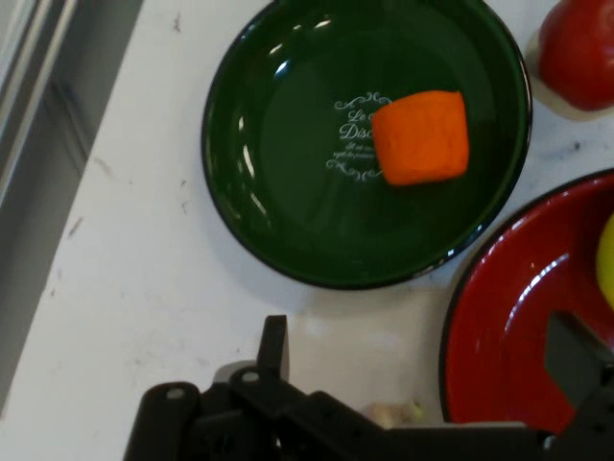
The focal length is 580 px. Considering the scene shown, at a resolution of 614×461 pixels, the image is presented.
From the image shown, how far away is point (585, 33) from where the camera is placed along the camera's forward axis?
0.336m

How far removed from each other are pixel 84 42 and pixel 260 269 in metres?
0.438

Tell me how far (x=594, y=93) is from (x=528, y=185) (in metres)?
0.069

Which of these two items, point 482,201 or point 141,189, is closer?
point 482,201

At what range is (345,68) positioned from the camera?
43.3 cm

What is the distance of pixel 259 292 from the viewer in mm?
426

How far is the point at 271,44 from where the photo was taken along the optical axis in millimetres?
440

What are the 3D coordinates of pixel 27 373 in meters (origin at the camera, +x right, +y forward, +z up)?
(-0.225, 0.471, -0.115)

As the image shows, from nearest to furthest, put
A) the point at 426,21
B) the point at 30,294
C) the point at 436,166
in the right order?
the point at 436,166 → the point at 426,21 → the point at 30,294

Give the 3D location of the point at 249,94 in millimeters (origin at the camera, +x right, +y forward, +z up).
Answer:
(-44, 442, 103)

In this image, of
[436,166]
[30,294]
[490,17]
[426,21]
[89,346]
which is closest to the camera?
[436,166]

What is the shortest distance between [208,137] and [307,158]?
7.4cm

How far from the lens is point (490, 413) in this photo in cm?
35.6

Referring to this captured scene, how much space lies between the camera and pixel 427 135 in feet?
1.146

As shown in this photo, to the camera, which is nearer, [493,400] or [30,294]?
[493,400]

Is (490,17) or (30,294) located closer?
(490,17)

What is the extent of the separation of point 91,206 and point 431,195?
27.3 cm

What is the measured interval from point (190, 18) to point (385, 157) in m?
0.225

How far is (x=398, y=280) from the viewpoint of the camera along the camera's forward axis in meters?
0.370

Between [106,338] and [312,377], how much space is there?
168 mm

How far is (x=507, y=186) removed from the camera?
358 mm

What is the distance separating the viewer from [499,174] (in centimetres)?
37.0

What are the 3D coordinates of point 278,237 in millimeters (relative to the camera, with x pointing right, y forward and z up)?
(-21, 415, -6)
